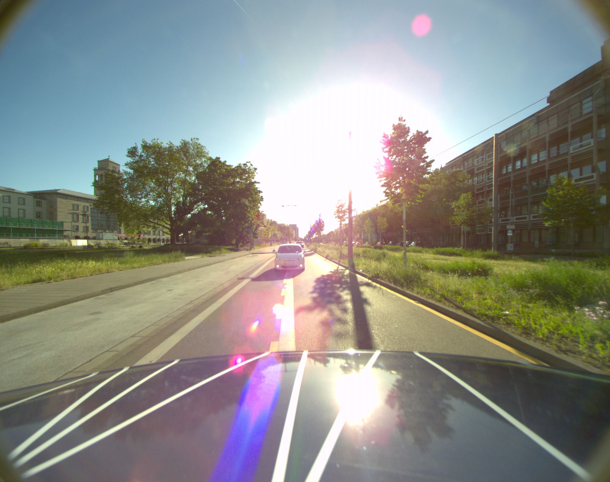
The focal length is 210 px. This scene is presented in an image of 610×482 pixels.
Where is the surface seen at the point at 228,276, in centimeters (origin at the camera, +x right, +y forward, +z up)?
(-394, 1079, -169)

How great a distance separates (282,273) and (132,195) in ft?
159

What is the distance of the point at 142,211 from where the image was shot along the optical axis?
38.2 metres

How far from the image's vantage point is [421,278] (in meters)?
7.46

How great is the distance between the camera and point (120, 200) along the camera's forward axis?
124ft

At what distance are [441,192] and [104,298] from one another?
47.6 metres

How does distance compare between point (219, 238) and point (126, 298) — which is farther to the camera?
point (219, 238)

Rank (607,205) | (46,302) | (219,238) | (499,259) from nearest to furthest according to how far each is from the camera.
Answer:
1. (46,302)
2. (499,259)
3. (607,205)
4. (219,238)

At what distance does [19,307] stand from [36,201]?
372ft

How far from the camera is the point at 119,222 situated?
4127 cm

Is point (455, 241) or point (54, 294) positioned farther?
point (455, 241)

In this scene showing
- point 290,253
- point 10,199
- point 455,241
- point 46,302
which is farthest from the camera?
point 10,199

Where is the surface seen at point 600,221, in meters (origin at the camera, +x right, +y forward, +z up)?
(35.00, 25.48, 2.59)

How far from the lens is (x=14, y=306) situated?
200 inches

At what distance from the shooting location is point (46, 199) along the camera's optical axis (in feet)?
255

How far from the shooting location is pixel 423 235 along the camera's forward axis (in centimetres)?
6900

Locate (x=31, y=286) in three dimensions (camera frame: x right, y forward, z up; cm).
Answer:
(-894, 698, -141)

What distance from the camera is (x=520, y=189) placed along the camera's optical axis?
35058 millimetres

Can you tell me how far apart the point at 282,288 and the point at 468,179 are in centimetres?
4714

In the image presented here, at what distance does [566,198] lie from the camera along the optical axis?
71.3 feet

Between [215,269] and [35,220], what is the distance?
88603 millimetres

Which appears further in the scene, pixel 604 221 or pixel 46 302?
pixel 604 221

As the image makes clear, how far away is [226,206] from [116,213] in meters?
20.0
